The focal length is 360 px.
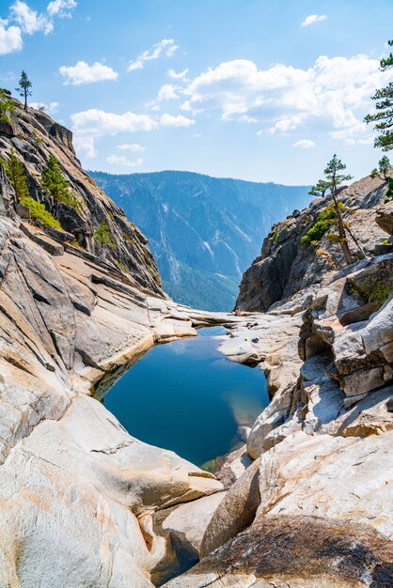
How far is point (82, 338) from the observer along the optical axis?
35469mm

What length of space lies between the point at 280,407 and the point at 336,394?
5.94 metres

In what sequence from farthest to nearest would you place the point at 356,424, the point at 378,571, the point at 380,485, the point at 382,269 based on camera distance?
the point at 382,269, the point at 356,424, the point at 380,485, the point at 378,571

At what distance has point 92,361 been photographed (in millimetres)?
35188

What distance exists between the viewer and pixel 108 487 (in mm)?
15859

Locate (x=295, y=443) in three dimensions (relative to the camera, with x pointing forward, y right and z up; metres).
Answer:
(13.86, 3.84, -5.80)

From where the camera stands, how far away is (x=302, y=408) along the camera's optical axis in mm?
17781

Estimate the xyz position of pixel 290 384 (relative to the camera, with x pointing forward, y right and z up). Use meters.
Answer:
(22.77, 5.94, -5.76)

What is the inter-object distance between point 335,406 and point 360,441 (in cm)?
457

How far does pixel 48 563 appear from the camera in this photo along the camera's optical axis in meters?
10.1

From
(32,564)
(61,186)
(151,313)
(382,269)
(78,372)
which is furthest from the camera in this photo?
(61,186)

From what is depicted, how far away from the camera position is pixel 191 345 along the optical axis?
50625 millimetres

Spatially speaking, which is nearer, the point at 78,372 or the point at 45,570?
the point at 45,570

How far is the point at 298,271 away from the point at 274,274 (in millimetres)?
8707

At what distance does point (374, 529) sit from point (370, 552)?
628mm

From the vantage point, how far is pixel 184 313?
61625 mm

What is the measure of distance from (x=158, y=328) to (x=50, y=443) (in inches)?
1412

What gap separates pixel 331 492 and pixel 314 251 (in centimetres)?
6401

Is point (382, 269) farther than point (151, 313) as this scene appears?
No

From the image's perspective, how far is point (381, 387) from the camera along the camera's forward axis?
1384 cm

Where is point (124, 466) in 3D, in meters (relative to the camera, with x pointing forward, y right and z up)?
(17.81, -3.57, -8.57)

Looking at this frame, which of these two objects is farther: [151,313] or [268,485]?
[151,313]

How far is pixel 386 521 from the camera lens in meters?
7.18
